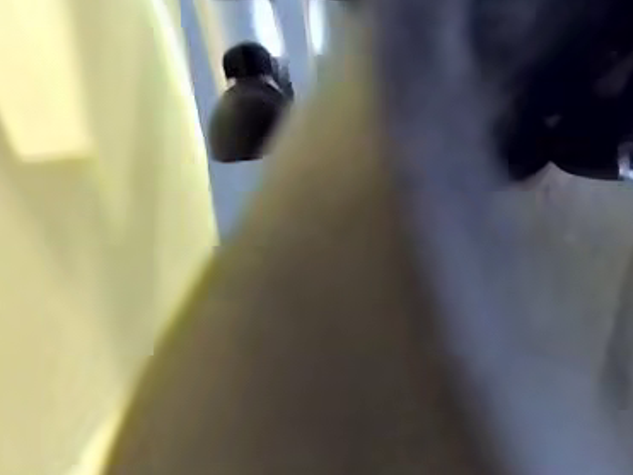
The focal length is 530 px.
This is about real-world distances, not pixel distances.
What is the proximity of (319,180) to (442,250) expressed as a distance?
0.071 ft

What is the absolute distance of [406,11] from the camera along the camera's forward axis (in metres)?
0.07

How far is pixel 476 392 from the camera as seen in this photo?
0.06m

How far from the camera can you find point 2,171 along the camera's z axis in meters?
0.20

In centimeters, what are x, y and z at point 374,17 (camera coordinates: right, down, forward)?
(0.8, -3.0, 7.2)

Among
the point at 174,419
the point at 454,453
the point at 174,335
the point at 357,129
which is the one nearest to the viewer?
the point at 454,453

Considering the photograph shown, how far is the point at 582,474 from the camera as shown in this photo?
2.43 inches

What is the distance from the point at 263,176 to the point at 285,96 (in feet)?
0.07

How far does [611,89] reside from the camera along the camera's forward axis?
6.5 cm

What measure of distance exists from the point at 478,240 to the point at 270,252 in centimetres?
3.0

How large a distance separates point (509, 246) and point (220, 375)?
0.160 ft

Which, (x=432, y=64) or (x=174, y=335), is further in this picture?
(x=174, y=335)

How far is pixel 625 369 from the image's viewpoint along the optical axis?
0.255ft

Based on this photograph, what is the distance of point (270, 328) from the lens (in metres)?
0.07

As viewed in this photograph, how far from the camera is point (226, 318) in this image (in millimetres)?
111

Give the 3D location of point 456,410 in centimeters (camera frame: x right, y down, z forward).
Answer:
(1.6, 2.0, 5.9)

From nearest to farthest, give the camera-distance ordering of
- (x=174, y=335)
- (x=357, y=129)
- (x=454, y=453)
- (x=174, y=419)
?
(x=454, y=453)
(x=357, y=129)
(x=174, y=419)
(x=174, y=335)

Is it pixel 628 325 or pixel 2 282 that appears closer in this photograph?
pixel 628 325

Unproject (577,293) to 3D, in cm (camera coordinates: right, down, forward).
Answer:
(4.1, 0.9, 8.0)

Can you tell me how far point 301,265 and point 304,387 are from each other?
0.056 ft

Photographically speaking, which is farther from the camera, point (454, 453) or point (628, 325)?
point (628, 325)

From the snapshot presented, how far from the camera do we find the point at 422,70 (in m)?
0.07

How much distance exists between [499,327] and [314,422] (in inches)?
1.05
